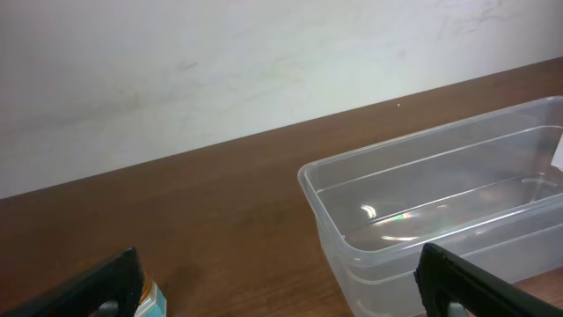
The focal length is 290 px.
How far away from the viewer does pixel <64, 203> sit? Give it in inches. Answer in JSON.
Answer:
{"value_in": 20.2}
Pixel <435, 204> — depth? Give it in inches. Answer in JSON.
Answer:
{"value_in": 13.6}
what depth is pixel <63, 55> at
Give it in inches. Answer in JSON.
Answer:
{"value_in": 19.2}
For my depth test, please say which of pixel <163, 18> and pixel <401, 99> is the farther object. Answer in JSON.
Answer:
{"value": "pixel <401, 99>"}
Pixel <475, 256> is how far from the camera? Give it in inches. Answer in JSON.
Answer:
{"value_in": 8.3}
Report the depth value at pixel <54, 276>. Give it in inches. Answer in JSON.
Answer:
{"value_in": 14.1}
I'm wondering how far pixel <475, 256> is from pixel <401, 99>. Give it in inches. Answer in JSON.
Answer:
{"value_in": 19.8}
